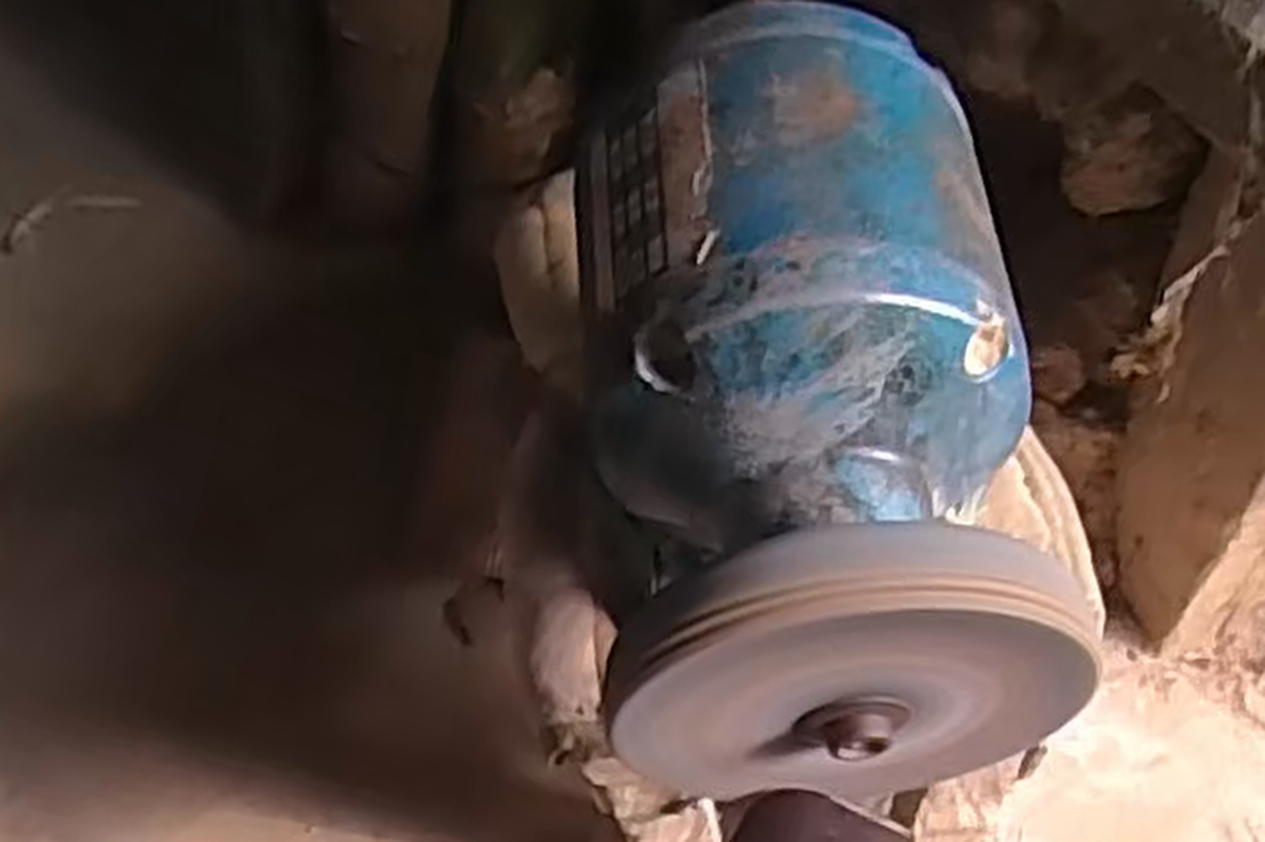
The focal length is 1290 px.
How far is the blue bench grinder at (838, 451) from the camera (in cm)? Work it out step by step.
Endpoints: (813, 3), (859, 804)
Real size ≈ 26.0 cm
Size in pixels = √((859 − 813)² + (804 − 3)²) = 802 px
Distance = focal length × real size / size in pixels = 1290 × 26.0 / 802 = 41.8 cm
